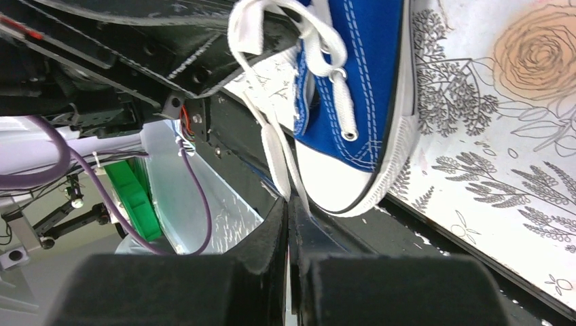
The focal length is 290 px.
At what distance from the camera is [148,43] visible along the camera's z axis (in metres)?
0.153

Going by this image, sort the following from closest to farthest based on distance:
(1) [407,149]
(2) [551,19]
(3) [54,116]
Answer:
(2) [551,19] < (1) [407,149] < (3) [54,116]

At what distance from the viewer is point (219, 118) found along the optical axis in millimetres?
383

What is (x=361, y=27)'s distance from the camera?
138mm

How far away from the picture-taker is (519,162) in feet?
0.481

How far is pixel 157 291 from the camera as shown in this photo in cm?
3.2

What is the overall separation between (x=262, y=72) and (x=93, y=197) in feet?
4.160

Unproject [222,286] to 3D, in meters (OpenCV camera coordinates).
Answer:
(-0.007, 0.013, 0.032)

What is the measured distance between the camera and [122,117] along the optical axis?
36.8cm

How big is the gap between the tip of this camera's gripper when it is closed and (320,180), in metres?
0.063

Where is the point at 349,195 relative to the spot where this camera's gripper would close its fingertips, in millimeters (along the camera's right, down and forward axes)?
(40, 1, 46)

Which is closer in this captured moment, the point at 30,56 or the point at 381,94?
the point at 381,94

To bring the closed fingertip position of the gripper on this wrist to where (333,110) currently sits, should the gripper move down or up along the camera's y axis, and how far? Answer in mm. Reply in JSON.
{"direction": "up", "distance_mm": 50}

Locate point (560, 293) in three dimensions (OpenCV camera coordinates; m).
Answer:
(0.139, 0.065, 0.150)

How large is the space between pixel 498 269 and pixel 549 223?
0.136 ft

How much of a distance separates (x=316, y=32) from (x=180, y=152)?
0.437 meters

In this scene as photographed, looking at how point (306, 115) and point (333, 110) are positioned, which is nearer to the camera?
point (333, 110)

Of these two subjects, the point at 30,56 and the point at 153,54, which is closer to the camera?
the point at 153,54

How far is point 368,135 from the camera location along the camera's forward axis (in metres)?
0.165

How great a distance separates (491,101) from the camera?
0.148 metres

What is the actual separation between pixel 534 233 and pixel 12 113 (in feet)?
1.053

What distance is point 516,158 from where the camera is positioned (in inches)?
5.79

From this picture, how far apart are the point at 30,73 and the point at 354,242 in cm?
26.6

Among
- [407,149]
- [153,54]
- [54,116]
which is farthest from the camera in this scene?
[54,116]

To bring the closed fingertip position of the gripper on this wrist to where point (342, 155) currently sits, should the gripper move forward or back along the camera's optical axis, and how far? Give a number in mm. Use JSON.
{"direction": "forward", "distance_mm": 28}

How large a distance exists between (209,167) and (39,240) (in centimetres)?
62.0

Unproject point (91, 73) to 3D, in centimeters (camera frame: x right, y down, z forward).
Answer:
(-11.1, -5.2, 16.2)
